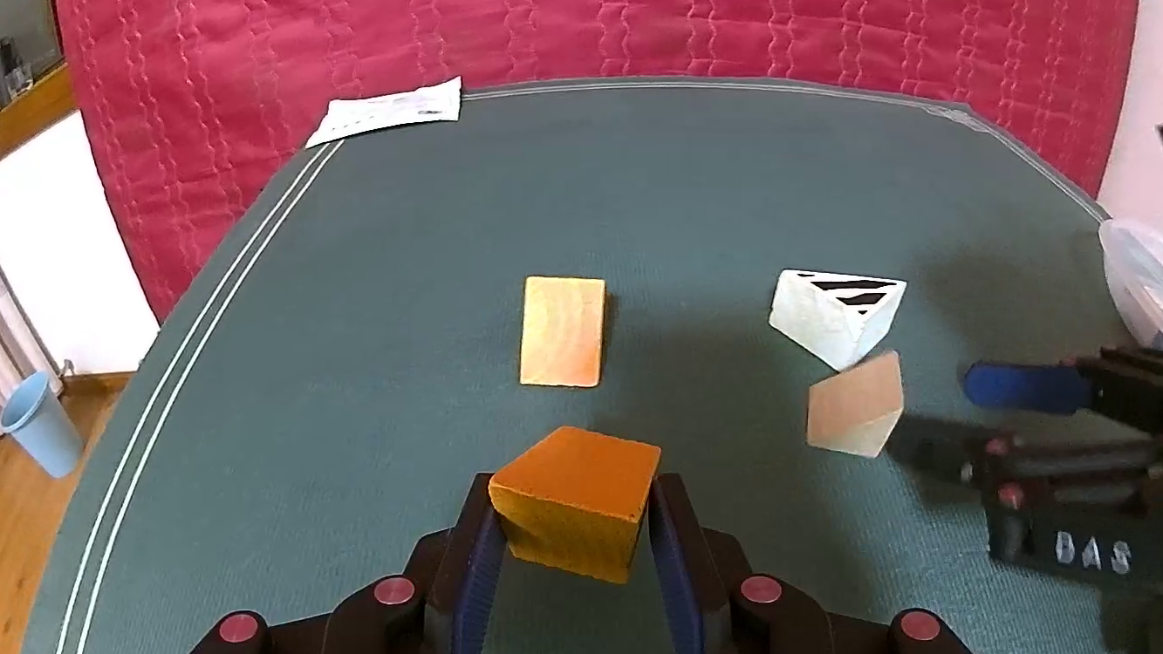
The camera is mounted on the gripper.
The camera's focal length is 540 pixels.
From this photo, how wide is the orange wooden block located at column 562, row 315? In cm, please. ~3.0 cm
Find the distance between the orange wooden block located at column 562, row 315 and the camera. In cm, please. ~20.2 cm
Give me the direct distance from the orange wooden block located at column 562, row 315 to the white paper slip located at column 431, row 103. In cm, please. ~36.9 cm
